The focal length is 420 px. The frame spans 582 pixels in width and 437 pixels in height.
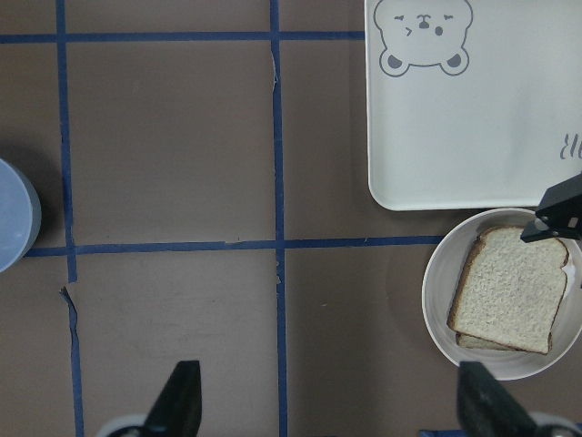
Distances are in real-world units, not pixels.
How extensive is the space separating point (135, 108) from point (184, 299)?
22.5 cm

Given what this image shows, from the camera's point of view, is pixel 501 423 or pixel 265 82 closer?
pixel 501 423

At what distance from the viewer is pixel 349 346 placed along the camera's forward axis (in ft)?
1.651

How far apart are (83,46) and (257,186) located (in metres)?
0.251

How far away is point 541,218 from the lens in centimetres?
36.5

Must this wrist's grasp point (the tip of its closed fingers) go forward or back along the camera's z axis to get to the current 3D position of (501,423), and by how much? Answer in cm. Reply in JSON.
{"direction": "back", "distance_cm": 4.5}

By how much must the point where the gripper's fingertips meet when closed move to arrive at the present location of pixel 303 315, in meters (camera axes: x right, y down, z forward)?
(-0.001, 0.055, 0.339)

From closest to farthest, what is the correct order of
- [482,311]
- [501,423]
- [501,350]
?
[501,423]
[482,311]
[501,350]

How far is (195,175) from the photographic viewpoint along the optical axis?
48.7 cm

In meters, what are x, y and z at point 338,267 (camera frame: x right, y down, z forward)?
(0.054, 0.055, 0.498)

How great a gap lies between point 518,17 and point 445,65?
104mm

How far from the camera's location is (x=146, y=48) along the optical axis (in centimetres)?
47.8

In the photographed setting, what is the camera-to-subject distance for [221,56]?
0.482m

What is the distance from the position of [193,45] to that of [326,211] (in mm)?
244

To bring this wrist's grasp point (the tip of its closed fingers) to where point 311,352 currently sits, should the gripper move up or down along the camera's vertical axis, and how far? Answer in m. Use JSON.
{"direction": "down", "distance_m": 0.100}

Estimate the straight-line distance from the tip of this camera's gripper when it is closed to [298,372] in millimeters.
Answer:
364

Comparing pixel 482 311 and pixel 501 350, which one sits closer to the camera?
pixel 482 311

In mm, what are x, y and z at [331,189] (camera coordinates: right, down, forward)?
(45, -36, 494)

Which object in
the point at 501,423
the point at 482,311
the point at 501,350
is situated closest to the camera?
the point at 501,423

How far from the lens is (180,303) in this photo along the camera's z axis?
49.3cm

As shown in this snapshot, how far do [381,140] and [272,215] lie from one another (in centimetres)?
15.4

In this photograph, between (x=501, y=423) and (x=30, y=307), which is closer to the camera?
(x=501, y=423)

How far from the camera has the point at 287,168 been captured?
19.31 inches

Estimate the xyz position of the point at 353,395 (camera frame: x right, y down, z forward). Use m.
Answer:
(0.072, 0.210, 0.506)

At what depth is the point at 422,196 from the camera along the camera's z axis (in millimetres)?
497

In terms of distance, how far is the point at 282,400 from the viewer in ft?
1.650

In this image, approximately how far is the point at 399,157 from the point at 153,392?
1.315 feet
